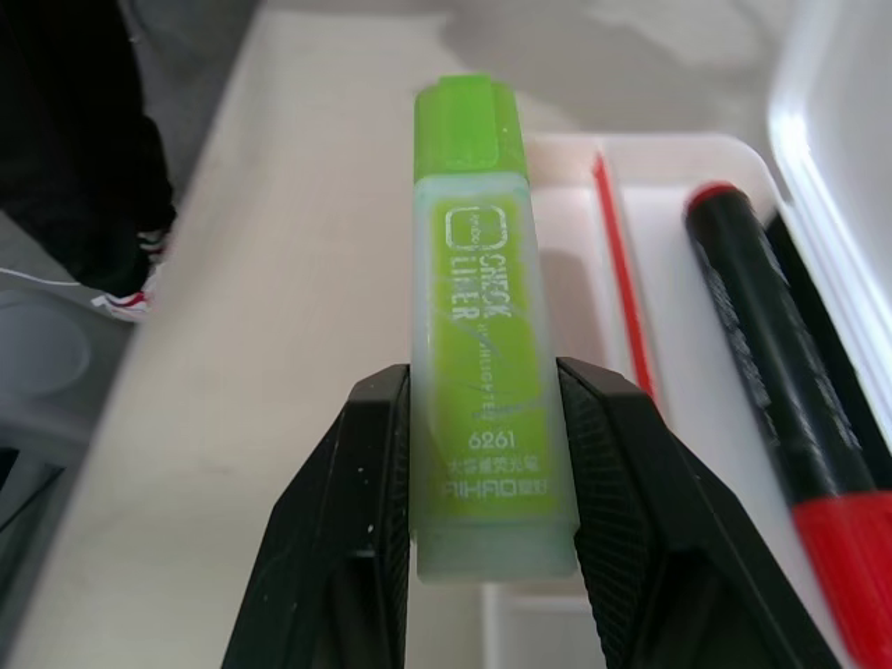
**What gripper opening do I need for the lime-green highlighter? In centimeters, please. Just the number.**
2.3

**The lime-green highlighter — depth? In centimeters, please. Just the number.**
9.1

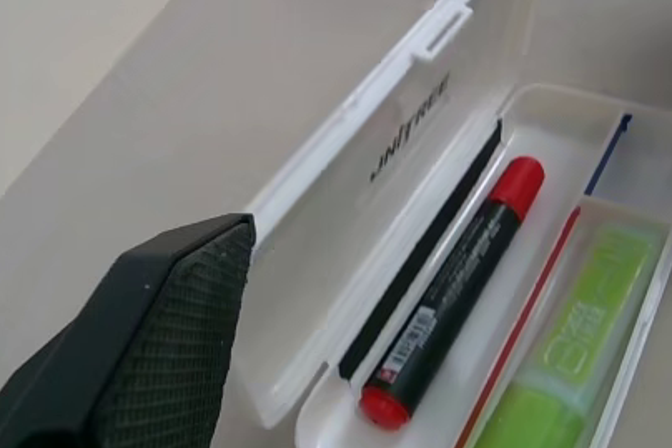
**What gripper opening do I need for the red marker at column 459, row 298? In centimeters, please. Just the number.**
1.6

**The green marker at column 559, row 380 — depth? In centimeters, please. Just the number.**
20.8

